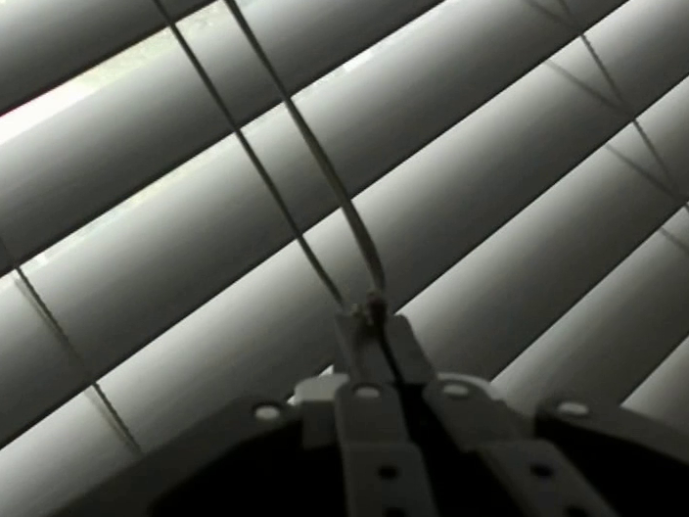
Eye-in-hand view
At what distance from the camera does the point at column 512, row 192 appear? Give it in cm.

30.9

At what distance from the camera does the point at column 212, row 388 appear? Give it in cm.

24.2

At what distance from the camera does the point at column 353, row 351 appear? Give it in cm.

15.1

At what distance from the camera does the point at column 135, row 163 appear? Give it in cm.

24.5

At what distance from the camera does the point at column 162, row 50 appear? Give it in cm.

25.8

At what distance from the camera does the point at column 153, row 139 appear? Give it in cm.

25.0

